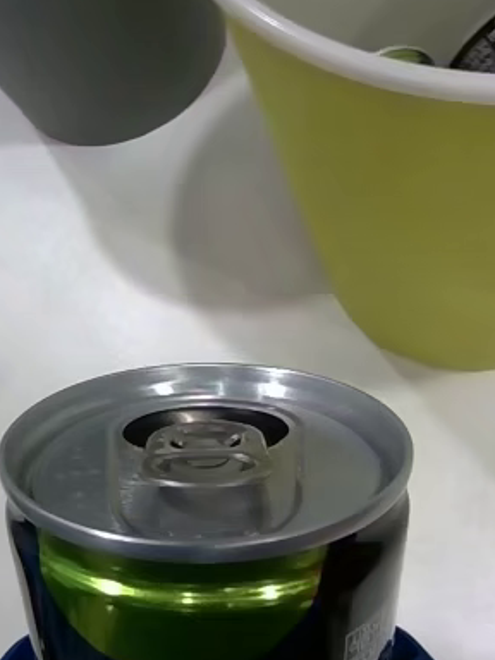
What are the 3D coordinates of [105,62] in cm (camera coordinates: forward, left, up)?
(40.0, 8.2, 15.2)

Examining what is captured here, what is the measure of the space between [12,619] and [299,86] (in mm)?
300

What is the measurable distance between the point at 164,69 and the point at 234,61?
0.206ft

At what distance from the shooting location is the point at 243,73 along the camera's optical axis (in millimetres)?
461

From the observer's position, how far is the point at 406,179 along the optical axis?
0.191 m

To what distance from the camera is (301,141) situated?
0.210 metres

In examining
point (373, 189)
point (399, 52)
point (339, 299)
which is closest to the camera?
point (373, 189)

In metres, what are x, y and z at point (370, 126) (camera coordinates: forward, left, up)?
(0.173, -0.030, 0.049)

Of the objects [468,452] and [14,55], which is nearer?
[468,452]

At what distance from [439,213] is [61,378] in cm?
26.1

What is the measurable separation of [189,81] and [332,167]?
10.56 inches

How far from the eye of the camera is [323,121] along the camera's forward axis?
0.605 ft

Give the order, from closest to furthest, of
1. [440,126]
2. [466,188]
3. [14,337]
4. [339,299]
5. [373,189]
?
[440,126]
[466,188]
[373,189]
[339,299]
[14,337]

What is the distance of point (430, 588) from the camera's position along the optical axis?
12.32 inches

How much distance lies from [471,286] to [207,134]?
0.825 feet

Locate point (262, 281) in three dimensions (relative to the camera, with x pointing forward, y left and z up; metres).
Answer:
(0.398, -0.008, 0.027)

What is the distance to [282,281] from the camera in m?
0.395

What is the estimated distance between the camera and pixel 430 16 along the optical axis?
34.4cm

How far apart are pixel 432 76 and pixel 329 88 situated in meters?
0.029

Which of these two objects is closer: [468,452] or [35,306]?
[468,452]

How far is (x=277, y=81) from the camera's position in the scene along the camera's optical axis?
0.183 meters

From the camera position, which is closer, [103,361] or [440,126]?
[440,126]

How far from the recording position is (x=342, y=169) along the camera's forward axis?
0.206 metres
